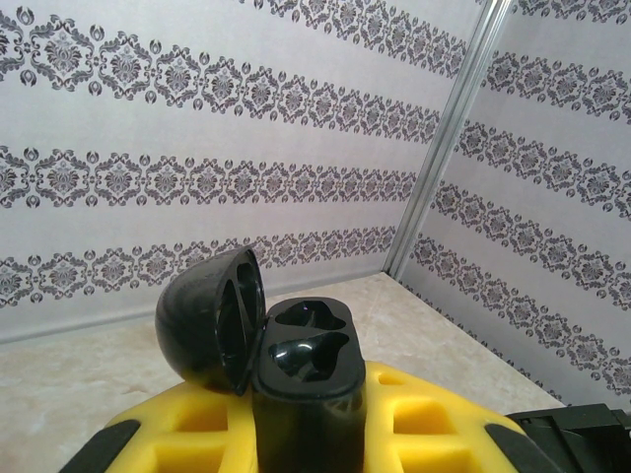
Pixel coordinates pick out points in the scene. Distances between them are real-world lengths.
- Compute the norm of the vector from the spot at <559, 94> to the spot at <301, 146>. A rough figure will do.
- 46 cm
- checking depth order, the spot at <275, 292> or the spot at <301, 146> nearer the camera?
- The spot at <301, 146>
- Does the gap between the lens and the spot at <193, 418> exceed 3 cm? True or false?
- True
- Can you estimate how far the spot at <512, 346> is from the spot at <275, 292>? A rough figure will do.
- 48 cm
